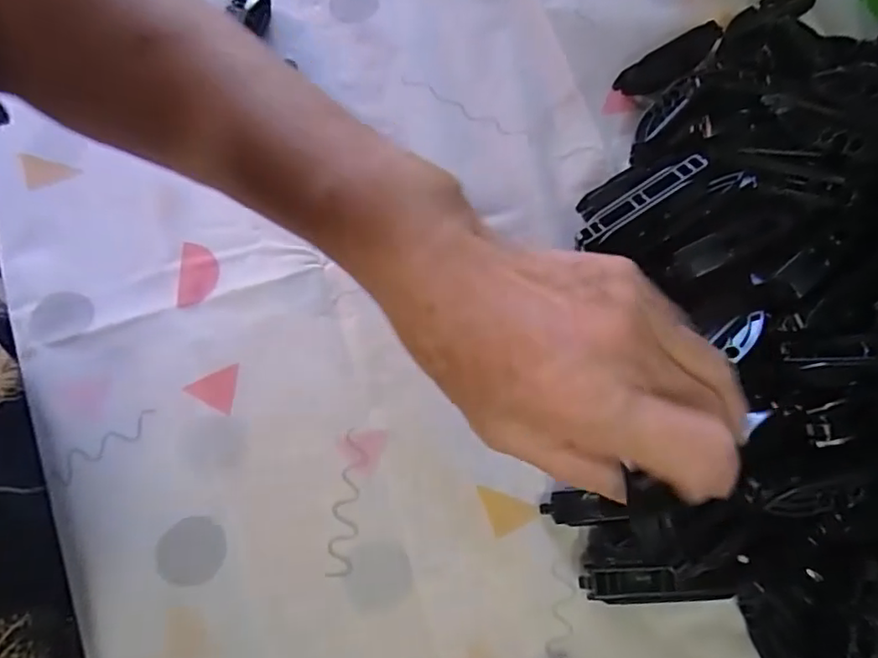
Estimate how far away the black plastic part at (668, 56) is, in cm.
38.5
